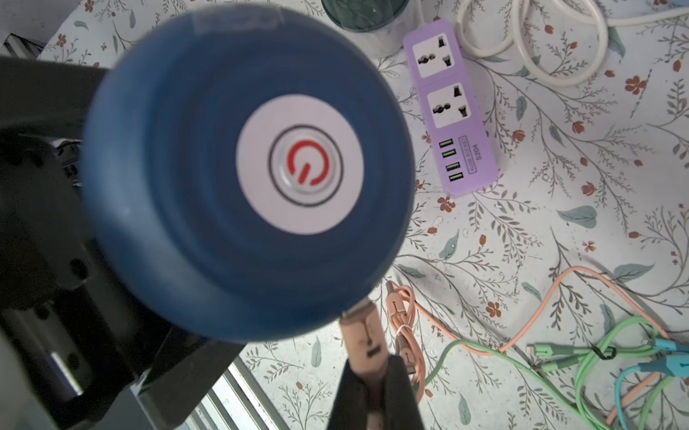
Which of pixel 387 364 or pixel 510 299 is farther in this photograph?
pixel 510 299

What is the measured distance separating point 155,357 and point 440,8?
0.364 metres

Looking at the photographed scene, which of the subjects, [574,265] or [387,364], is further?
[574,265]

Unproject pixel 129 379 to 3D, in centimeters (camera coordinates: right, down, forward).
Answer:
(-7.6, 5.5, 12.0)

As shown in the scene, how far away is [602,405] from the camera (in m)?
0.257

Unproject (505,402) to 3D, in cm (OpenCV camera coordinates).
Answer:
(15.4, 16.5, 28.0)

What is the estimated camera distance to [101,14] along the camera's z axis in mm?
458

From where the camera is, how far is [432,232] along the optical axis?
30.6 cm

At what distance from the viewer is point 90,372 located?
0.119 meters

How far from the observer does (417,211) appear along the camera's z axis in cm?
31.2

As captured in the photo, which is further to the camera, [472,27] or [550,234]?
[472,27]

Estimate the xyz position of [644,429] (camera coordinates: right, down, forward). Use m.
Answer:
(0.260, 0.173, 0.246)

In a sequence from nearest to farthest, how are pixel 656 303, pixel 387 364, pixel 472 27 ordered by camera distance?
pixel 387 364 → pixel 656 303 → pixel 472 27

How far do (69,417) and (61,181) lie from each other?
0.237 feet

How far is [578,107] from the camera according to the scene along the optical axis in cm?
26.8

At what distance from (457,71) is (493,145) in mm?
77

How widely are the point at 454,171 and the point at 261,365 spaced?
11.24 inches

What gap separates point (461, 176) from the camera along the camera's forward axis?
27.1cm

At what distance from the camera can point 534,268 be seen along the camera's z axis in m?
0.276

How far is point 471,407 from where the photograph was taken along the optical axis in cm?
28.9

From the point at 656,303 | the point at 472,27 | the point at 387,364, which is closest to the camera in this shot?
the point at 387,364

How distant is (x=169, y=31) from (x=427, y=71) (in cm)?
26.6

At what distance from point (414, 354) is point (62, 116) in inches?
11.06
